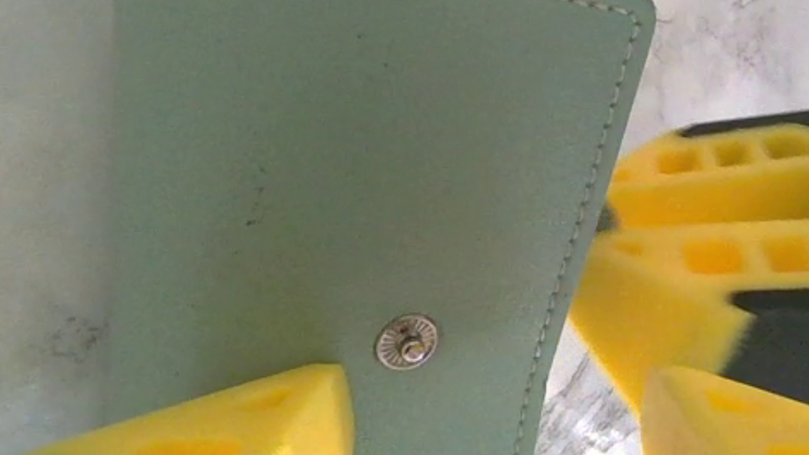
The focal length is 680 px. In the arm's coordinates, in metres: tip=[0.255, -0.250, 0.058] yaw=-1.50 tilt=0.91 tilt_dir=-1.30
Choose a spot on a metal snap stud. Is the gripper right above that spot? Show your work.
Metal snap stud: at (407, 342)
Spot straight below the gripper: (464, 384)
Error right in the image ≈ -0.005 m
Error up in the image ≈ 0.007 m
Image right, in the arm's axes = (cos(yaw), sin(yaw)) = (cos(-1.50), sin(-1.50)) = (0.071, -0.997)
Image up, in the arm's axes = (-sin(yaw), cos(yaw)) = (0.997, 0.071)
Move = error right * image right + error up * image up = -0.005 * (0.071, -0.997) + 0.007 * (0.997, 0.071) = (0.007, 0.005) m
Target = tip + move = (0.255, -0.250) + (0.007, 0.005) = (0.262, -0.245) m
Distance to move = sqrt(0.007^2 + 0.005^2) = 0.009 m
Lined up (within 0.02 m)? 0.009 < 0.02, so yes
